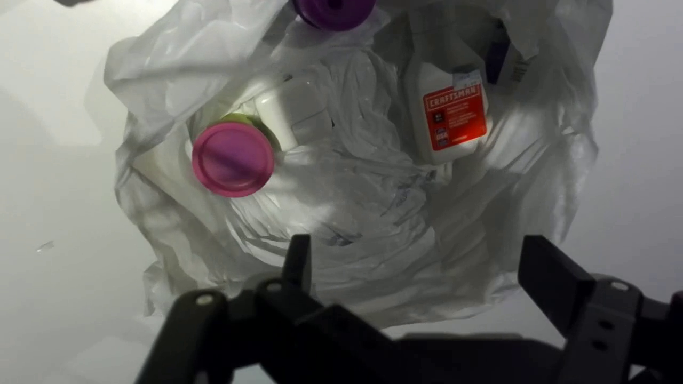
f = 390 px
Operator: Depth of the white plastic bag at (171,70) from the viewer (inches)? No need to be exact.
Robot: 8
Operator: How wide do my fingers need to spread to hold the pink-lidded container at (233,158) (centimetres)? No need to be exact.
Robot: 5
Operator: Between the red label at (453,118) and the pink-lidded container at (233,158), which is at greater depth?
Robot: red label
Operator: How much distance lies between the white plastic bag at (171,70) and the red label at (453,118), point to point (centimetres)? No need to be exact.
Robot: 19
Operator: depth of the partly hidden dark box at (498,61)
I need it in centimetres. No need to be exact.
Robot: 28
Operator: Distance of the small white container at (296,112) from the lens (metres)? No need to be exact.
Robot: 0.27
